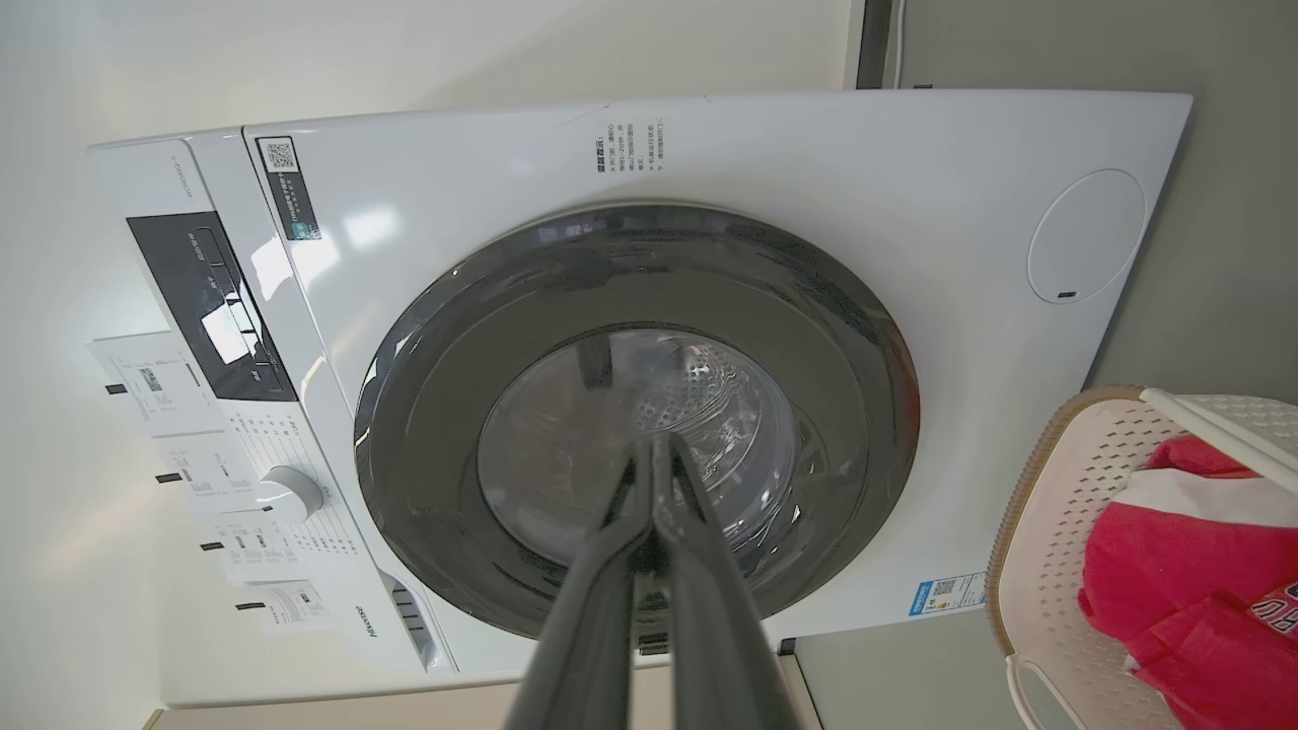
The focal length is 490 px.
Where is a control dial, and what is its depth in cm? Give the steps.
Position in the image: (289, 493)
Edges: (264, 474), (314, 512)
Apparent span = √((314 − 264)² + (512 − 474)²) = 63 px
Actual span ≈ 5.2 cm
Depth = focal length × actual span ÷ apparent span = 490 × 5.2 ÷ 63 = 40.4 cm
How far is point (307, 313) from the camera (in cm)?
34.8
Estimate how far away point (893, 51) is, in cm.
52.8
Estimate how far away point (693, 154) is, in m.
0.30
